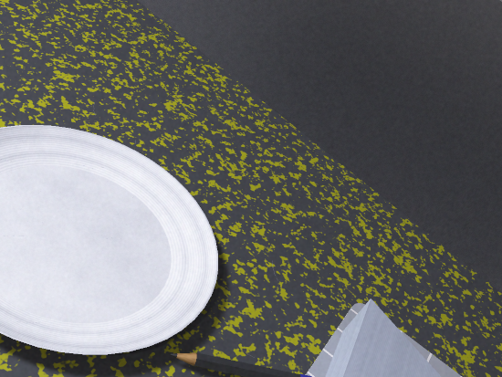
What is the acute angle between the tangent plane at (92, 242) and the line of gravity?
approximately 90 deg

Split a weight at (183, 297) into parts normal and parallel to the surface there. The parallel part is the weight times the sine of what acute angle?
approximately 22 deg

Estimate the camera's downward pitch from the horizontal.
approximately 35 deg

